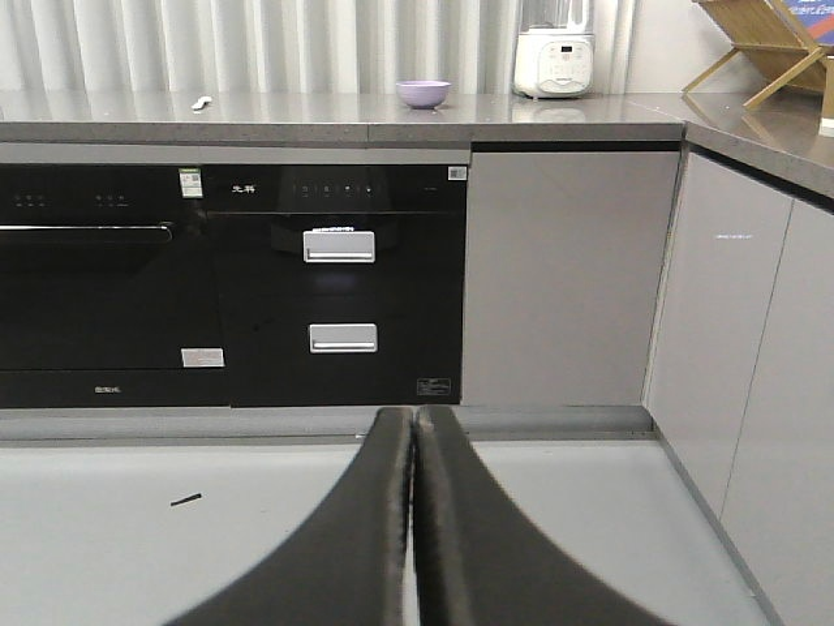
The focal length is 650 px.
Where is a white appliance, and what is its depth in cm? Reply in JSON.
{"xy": [554, 48], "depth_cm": 170.3}
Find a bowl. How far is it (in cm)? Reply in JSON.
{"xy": [421, 94], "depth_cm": 154.2}
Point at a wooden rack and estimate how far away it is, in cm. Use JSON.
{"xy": [762, 29], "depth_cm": 159.0}
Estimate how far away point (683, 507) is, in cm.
146.6
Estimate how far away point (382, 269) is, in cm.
150.6
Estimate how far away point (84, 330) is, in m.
1.542
